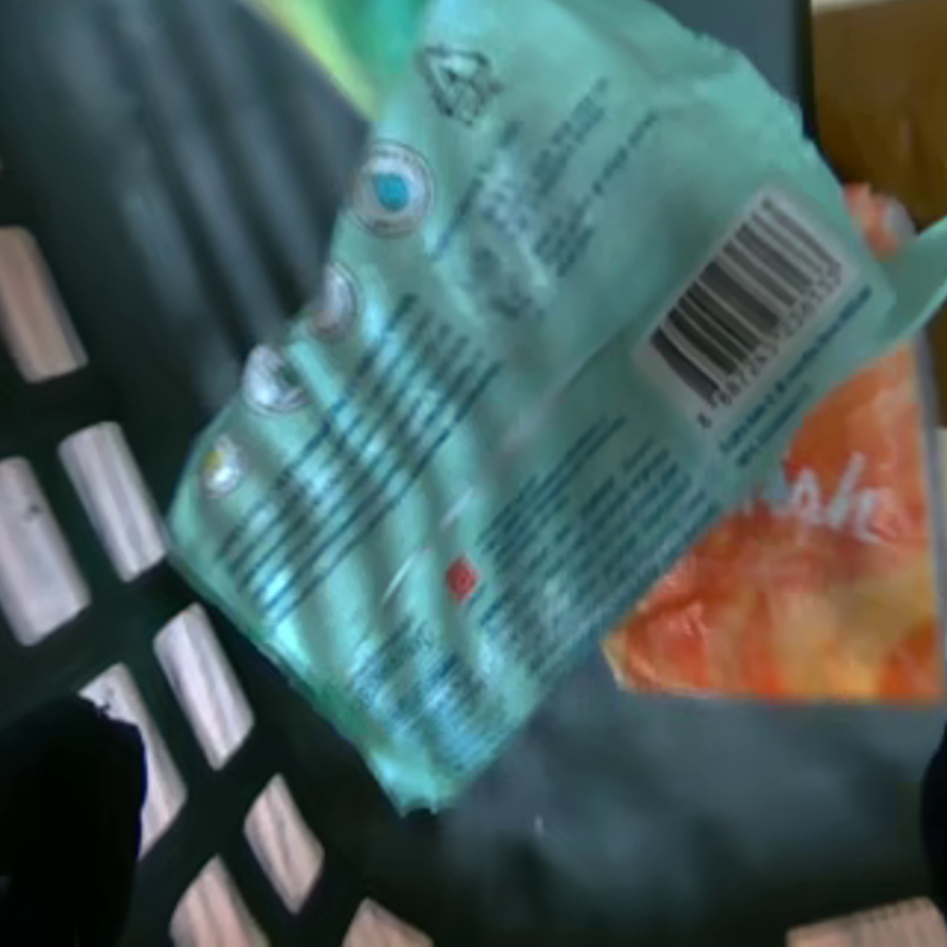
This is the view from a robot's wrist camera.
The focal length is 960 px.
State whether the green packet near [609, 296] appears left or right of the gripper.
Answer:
right
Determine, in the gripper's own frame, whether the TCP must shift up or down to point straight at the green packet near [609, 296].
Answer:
up
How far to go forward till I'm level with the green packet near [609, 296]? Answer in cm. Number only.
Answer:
4.8
